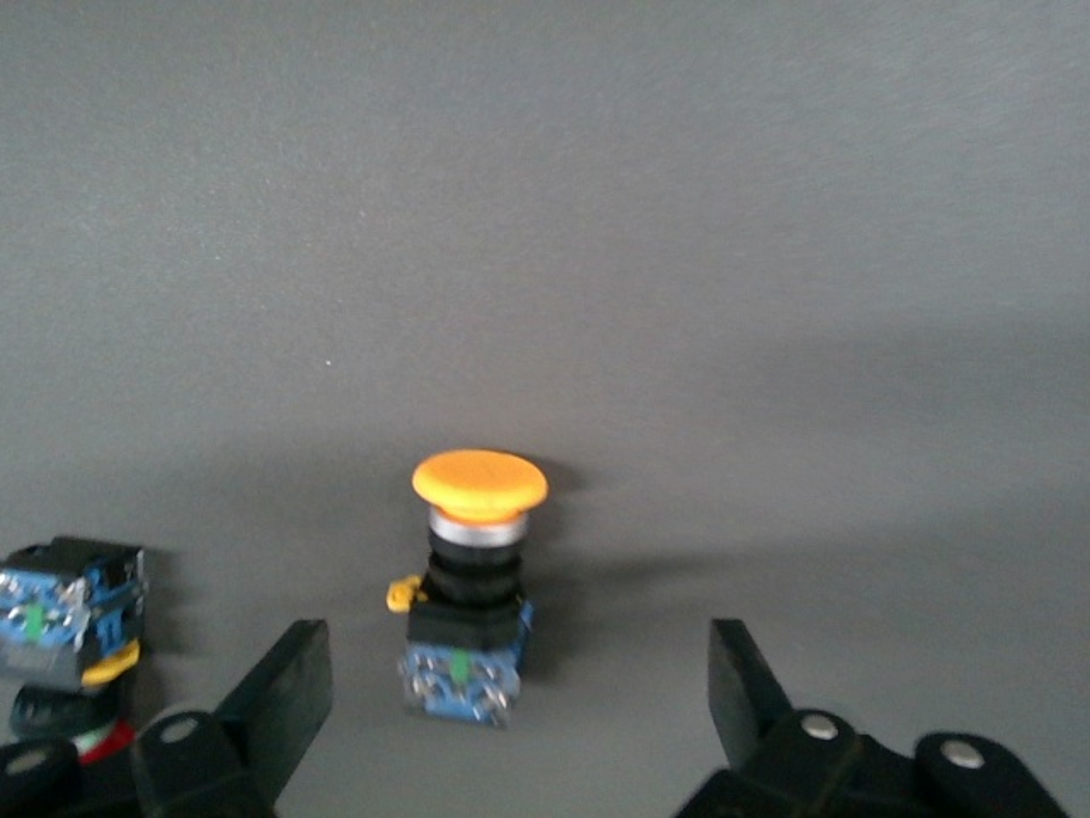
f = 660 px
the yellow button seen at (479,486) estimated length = 39 mm.
